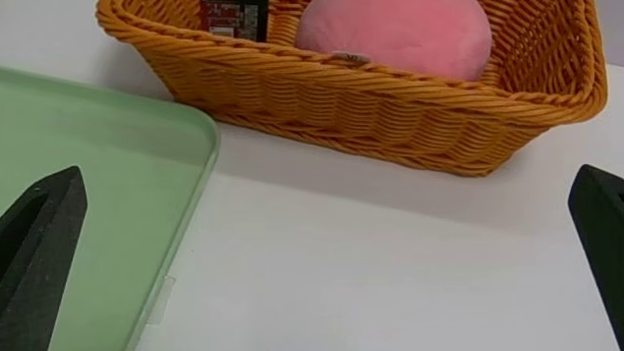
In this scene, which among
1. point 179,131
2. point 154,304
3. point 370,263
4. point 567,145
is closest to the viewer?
point 154,304

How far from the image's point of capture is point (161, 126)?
1.382ft

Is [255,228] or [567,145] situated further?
[567,145]

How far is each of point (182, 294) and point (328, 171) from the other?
130 mm

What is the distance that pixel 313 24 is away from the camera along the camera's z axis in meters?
0.387

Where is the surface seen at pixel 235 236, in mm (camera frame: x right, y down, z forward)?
(-45, 36, 369)

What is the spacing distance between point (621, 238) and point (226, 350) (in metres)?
0.239

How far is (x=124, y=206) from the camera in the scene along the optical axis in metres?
0.372

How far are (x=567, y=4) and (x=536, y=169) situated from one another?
0.356 feet

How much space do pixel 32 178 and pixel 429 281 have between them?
0.243 m

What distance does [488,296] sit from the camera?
14.17 inches

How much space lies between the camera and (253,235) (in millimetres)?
370

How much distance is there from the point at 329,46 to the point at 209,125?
0.094 metres

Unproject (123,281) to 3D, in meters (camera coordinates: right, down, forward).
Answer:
(-0.102, 0.057, 0.334)

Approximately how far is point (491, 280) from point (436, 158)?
86 mm

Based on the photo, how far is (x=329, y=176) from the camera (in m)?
0.412

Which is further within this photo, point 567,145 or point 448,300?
point 567,145

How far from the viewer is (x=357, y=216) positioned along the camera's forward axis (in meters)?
0.391

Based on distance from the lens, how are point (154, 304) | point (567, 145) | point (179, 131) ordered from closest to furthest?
point (154, 304) → point (179, 131) → point (567, 145)

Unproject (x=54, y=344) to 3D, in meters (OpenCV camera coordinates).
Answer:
(-0.127, 0.084, 0.303)

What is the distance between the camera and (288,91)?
380 millimetres

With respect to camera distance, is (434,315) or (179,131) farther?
(179,131)

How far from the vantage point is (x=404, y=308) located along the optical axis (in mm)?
346
